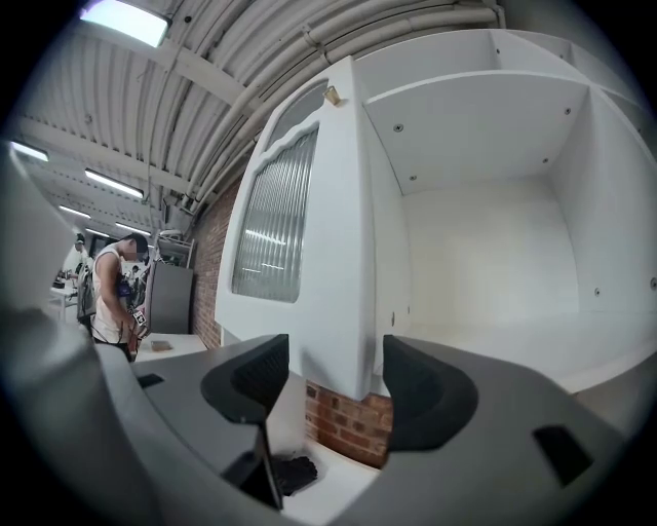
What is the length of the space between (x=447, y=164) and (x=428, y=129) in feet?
0.313

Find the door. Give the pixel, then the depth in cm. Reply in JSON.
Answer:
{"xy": [344, 340], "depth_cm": 8.7}

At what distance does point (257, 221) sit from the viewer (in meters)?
0.223

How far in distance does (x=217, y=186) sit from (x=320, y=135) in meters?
2.364

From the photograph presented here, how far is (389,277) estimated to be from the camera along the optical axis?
0.124m

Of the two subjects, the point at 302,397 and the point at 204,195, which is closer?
the point at 302,397

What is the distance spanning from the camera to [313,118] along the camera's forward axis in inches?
7.41

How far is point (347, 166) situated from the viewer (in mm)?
117

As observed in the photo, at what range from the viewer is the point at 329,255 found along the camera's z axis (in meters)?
0.109

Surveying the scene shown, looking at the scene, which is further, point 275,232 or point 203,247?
point 203,247

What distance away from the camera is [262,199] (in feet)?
0.752

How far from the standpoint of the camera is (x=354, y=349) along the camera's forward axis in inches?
3.22

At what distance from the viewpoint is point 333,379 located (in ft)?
0.279

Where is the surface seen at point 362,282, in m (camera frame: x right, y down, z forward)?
(0.019, 0.013, 0.090)

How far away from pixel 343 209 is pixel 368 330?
84mm

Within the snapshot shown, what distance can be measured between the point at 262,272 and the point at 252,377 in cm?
14.6

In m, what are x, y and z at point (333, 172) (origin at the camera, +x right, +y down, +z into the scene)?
(0.002, -0.078, 0.127)

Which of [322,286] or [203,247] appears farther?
[203,247]
